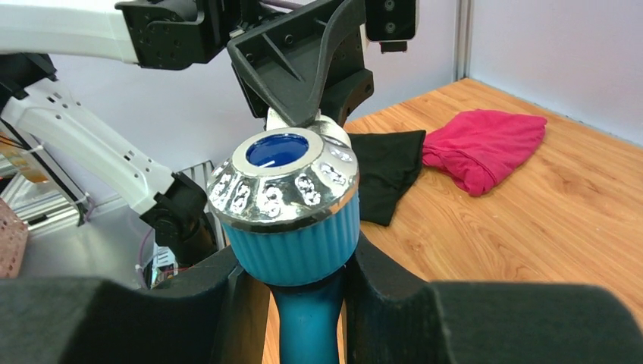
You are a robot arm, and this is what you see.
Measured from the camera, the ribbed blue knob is 3 in away.
